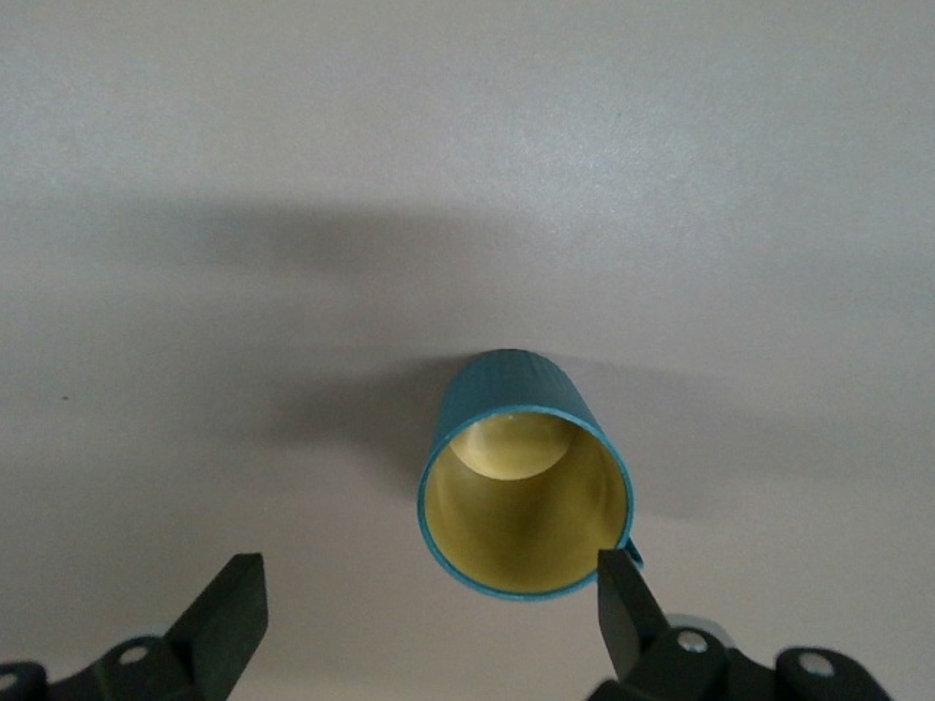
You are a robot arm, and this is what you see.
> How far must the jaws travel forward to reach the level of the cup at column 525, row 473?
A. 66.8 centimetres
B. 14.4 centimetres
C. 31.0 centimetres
B. 14.4 centimetres
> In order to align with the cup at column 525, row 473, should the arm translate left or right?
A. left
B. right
B. right
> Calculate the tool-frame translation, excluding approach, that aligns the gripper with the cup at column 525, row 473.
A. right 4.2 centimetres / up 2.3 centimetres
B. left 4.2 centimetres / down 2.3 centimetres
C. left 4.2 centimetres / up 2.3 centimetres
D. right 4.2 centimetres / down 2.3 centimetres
D. right 4.2 centimetres / down 2.3 centimetres
